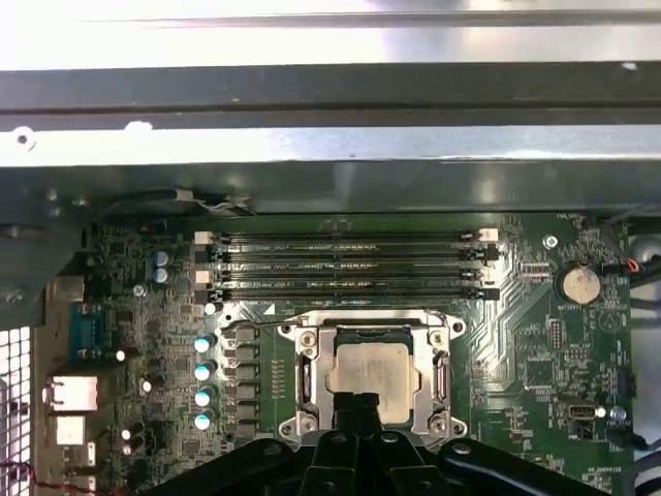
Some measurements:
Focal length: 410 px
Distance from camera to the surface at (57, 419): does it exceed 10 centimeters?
Yes
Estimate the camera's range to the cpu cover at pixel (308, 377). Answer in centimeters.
22.0 centimeters
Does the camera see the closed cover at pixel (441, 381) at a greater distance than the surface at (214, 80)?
Yes
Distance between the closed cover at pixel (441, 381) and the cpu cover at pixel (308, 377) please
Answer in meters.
0.071 meters
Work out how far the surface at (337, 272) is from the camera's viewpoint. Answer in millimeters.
225 millimeters
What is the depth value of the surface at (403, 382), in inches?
8.5 inches
